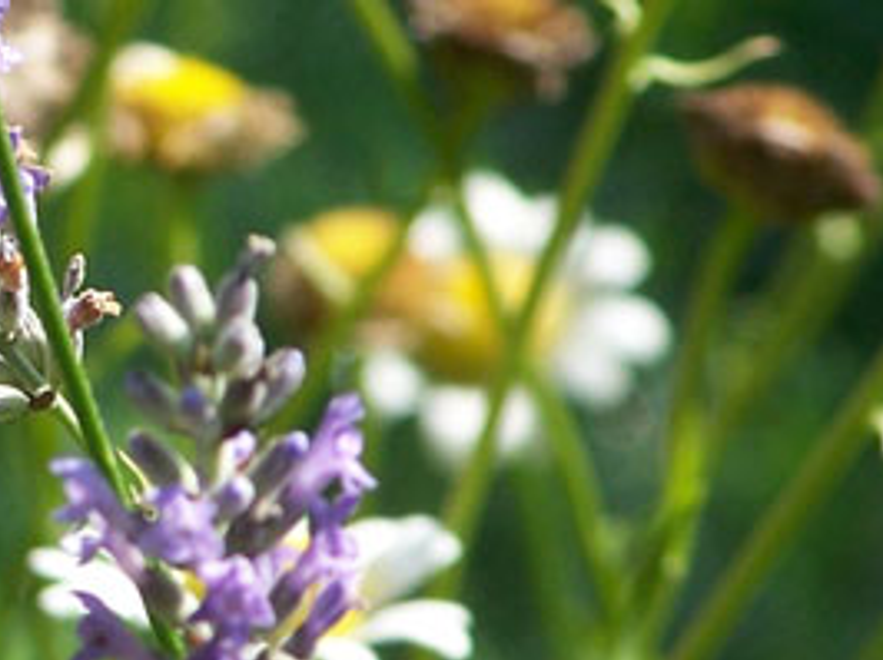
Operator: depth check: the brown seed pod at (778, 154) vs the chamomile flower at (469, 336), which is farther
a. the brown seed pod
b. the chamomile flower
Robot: b.
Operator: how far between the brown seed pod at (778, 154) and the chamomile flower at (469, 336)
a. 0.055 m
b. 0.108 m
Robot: b.
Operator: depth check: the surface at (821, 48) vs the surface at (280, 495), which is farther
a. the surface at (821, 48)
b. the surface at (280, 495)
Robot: a.
